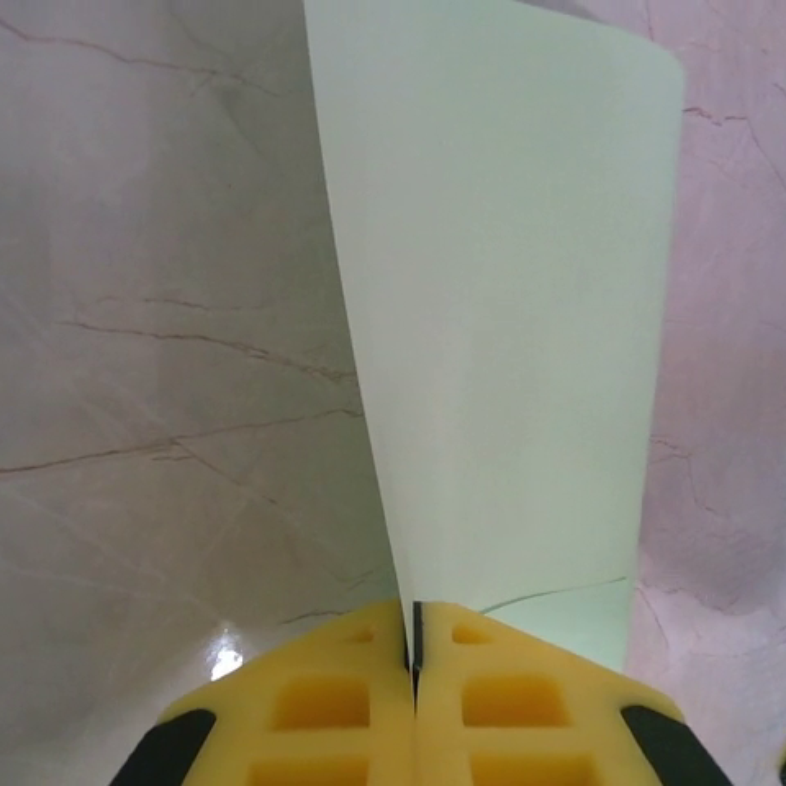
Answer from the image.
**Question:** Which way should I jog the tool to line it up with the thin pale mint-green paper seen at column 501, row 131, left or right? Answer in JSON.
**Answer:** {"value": "right"}

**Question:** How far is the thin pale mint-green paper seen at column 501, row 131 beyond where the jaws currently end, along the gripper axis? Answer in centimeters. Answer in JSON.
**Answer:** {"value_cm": 5.5}

